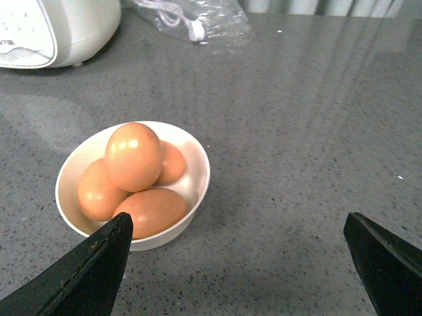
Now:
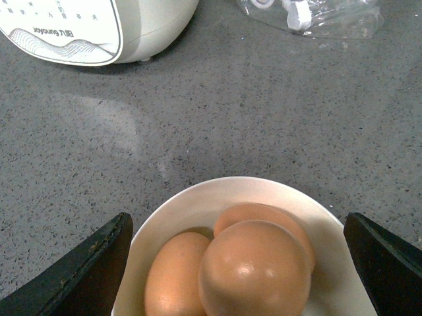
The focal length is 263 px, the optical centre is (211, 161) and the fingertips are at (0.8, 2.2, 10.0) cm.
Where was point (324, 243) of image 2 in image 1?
[190, 153]
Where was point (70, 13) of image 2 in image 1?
[11, 27]
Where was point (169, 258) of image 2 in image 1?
[91, 174]
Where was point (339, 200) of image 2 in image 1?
[213, 142]
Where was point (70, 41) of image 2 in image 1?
[12, 49]
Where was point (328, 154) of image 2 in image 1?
[209, 117]
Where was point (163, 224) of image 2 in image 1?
[86, 156]
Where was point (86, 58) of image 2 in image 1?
[26, 62]
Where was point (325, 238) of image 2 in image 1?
[191, 151]
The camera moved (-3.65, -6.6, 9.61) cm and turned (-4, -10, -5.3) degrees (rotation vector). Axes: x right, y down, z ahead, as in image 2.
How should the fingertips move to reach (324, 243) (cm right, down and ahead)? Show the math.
In image 1: (190, 153)
Lens distortion: small
Without the rotation = (190, 153) rotated by (4, 10, 5.3) degrees = (238, 135)
Parallax in y = 135 − 243 = -108 px
Pixels from centre = 135 − 161 = -26 px
Depth = (focal length × move down − pixels from centre × move ahead) / parallax = (263 × (-6.6) − (-26) × 9.61) / (-108) = (-1735.8 − (-249.86)) / (-108) = -1485.94 / (-108) = 13.8 cm
Right of the camera = (x − centre x) × depth / focal length = (324 − 211) × 13.8 / 263 = 5.9 cm
Down from the camera = (y − centre y) × depth / focal length = (243 − 161) × 13.8 / 263 = 4.3 cm
From the fingertips = (right, down, depth) − fingertips = (5.9, 4.3, 13.8) − (0.8, 2.2, 10.0) = (5.1, 2.1, 3.8) cm
Would closing now pinch that exact spot? no
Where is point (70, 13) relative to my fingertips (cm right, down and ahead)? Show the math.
In image 1: (11, 27)
Lens distortion: small
Without the rotation = (11, 27) rotated by (4, 10, 5.3) degrees = (82, 4)
Parallax in x = 82 − 70 = 12 px
Pixels from centre = 82 − 211 = -129 px
Depth = (focal length × move right − pixels from centre × move ahead) / parallax = (263 × (-3.65) − (-129) × 9.61) / 12 = (-959.95 − (-1239.69)) / 12 = 279.74 / 12 = 23.3 cm
Right of the camera ≈ -12.7 cm
Down from the camera ≈ -13.3 cm
From the fingertips = (right, down, depth) − fingertips = (-12.7, -13.3, 23.3) − (0.8, 2.2, 10.0) = (-13.5, -15.5, 13.3) cm
Would closing now pinch that exact spot? no
